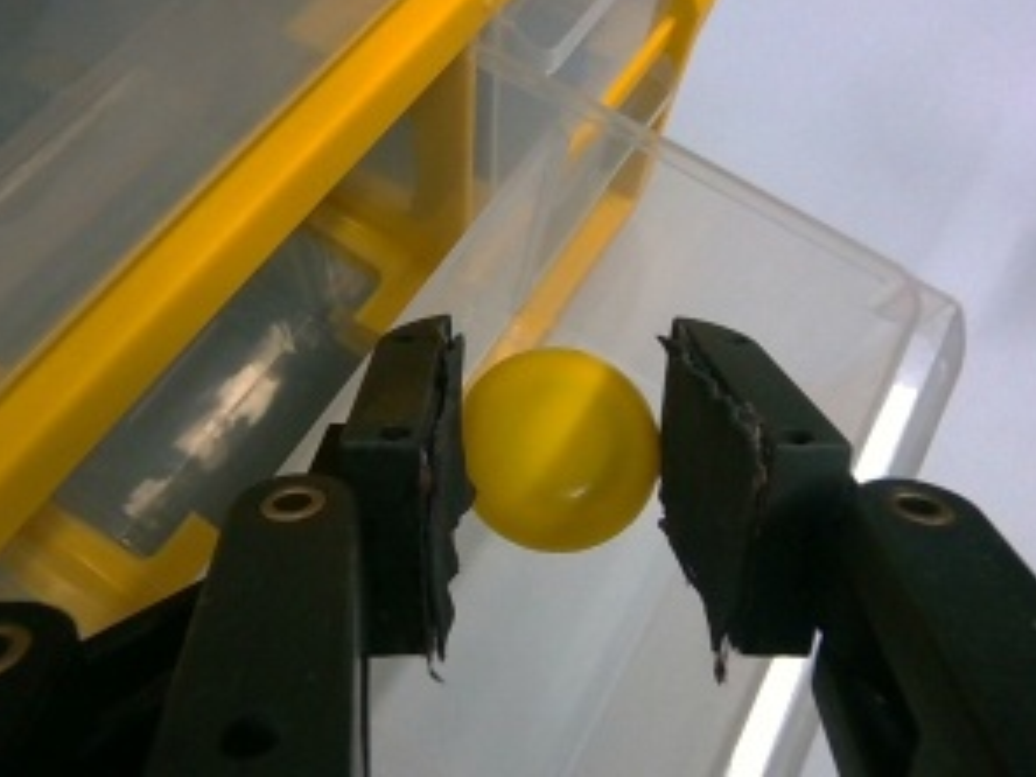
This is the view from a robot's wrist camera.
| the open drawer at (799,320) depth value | 14 cm. |
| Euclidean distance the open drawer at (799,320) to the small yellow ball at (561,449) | 7 cm. |
